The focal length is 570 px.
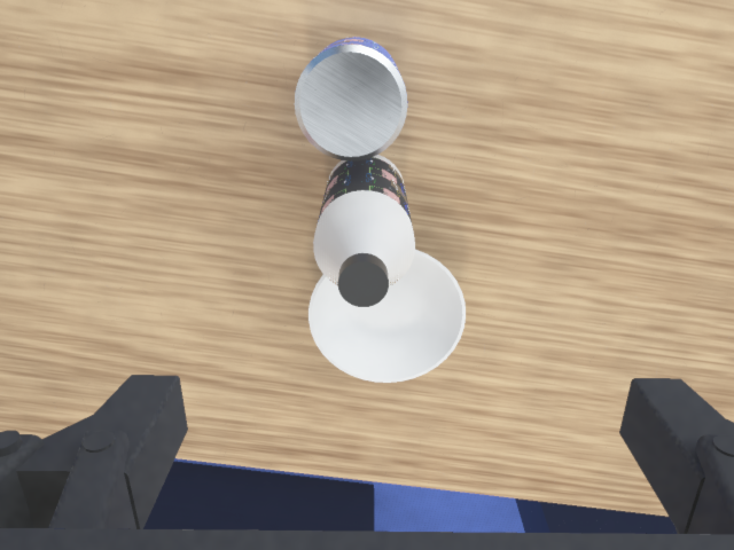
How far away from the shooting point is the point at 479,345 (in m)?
0.575

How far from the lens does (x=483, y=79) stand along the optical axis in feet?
1.530

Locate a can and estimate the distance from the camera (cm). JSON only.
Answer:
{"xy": [351, 100], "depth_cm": 36.8}

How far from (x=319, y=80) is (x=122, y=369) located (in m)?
0.387

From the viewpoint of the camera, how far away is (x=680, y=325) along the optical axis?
56.4 cm

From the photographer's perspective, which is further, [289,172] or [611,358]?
[611,358]

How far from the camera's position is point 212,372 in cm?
59.0

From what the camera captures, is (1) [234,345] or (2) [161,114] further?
(1) [234,345]

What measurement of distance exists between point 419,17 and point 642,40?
0.588 ft

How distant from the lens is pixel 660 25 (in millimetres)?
449

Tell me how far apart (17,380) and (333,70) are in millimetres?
481

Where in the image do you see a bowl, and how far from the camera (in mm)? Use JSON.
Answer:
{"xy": [392, 324], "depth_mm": 560}

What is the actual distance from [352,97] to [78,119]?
26.2 centimetres

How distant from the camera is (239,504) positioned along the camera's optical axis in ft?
5.543

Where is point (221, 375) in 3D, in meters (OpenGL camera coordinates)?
(-0.151, -0.104, -0.592)

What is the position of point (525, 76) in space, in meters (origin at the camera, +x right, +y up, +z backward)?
(0.130, 0.162, -0.465)

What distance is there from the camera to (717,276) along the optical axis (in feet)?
1.775

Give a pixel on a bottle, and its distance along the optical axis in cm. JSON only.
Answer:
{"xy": [364, 230], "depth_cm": 35.7}

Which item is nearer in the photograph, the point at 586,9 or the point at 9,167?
the point at 586,9

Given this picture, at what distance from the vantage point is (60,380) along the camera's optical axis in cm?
59.6
